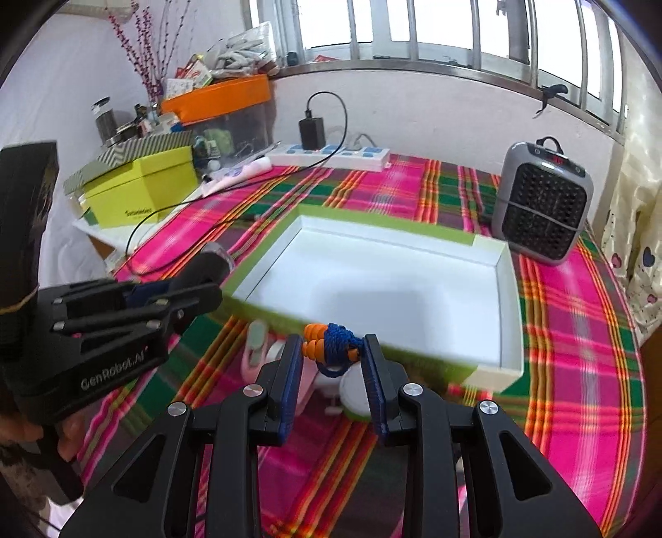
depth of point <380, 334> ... 20.0 cm
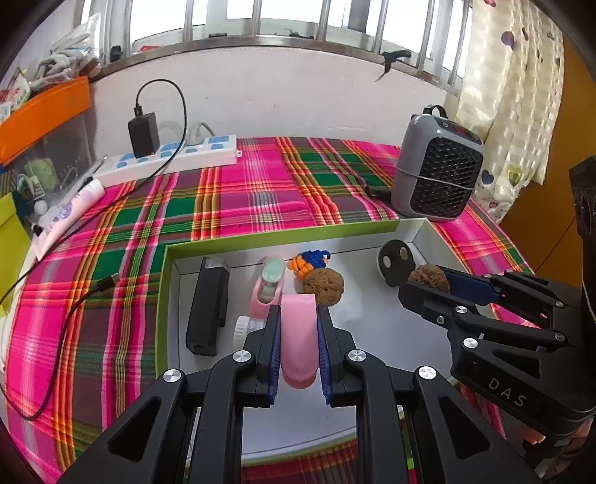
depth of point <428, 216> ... 24.8 cm
